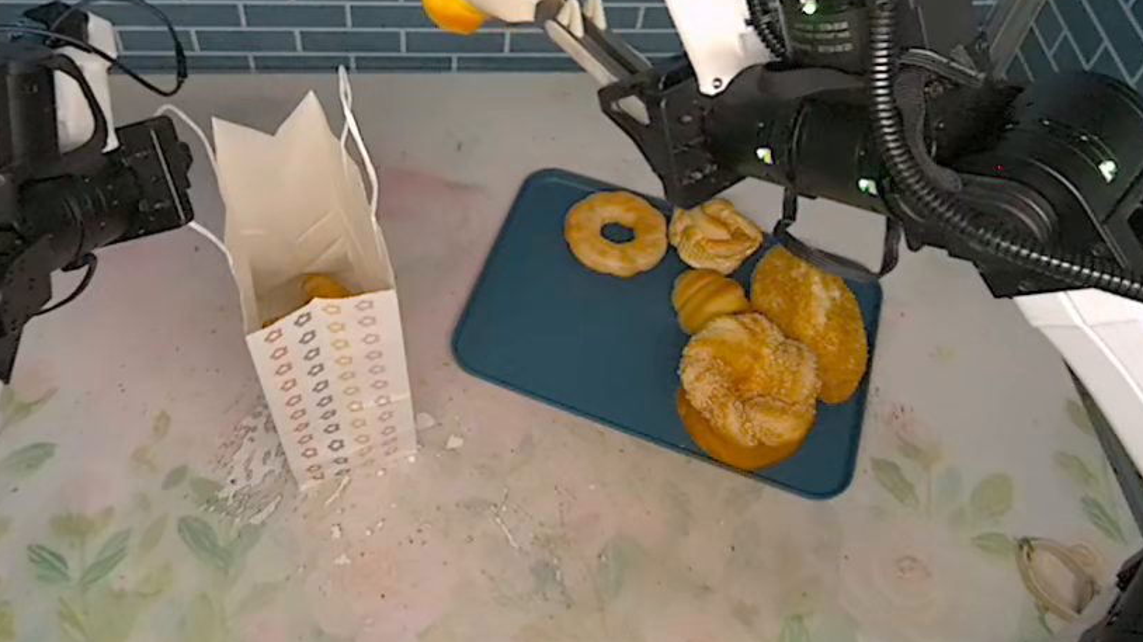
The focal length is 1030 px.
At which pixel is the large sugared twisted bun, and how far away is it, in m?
(749, 391), 0.917 m
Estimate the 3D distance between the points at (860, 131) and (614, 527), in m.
0.559
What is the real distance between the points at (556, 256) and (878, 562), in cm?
40.0
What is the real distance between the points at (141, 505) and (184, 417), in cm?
8.7
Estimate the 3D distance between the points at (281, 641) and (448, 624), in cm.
13.6
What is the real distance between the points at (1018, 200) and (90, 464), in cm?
80.8
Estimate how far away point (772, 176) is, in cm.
49.6
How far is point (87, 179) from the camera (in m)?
0.586
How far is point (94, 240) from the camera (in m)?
0.587
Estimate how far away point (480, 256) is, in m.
1.079
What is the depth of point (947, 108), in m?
0.417
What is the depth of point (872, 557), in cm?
88.5
